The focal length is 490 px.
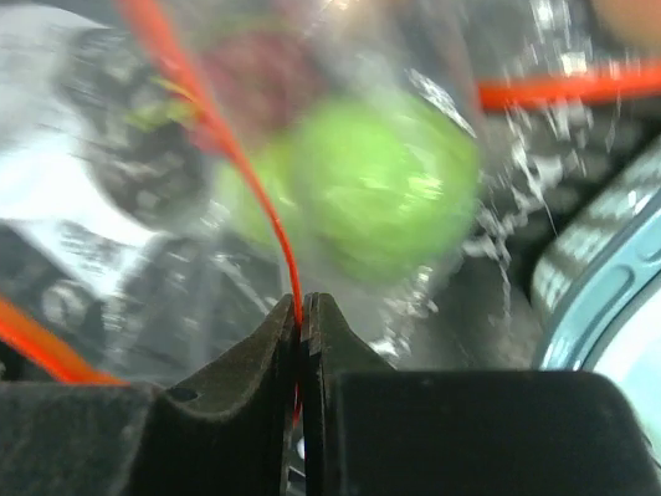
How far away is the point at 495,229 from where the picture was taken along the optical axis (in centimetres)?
27.5

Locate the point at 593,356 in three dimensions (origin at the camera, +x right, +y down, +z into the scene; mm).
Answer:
(58, 24, 108)

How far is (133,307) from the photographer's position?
334 millimetres

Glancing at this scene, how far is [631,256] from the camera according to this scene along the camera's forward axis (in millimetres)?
106

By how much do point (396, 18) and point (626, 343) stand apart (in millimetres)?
218

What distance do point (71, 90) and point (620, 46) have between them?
1.060ft

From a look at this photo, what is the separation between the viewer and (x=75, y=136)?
0.318m

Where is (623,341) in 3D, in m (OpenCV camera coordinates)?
(0.063, 0.020, 0.104)

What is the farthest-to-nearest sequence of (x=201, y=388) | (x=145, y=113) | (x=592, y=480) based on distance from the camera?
(x=145, y=113), (x=201, y=388), (x=592, y=480)

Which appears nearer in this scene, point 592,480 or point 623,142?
point 592,480

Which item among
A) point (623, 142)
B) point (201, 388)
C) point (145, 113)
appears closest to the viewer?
point (201, 388)

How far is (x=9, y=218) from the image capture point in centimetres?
34.4

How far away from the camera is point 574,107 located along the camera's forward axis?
25.7 centimetres

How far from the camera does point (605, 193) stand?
0.246 metres

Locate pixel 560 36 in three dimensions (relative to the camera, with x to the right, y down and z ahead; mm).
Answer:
(120, -110, 253)

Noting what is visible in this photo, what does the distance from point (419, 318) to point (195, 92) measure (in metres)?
0.191

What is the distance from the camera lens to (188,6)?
289mm

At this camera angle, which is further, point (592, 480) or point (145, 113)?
point (145, 113)

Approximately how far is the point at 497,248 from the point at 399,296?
6.3 cm

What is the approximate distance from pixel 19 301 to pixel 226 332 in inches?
6.63

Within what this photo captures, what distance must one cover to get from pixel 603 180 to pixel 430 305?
11.5 centimetres

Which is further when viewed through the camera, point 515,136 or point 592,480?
point 515,136

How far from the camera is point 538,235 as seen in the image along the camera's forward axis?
270 millimetres
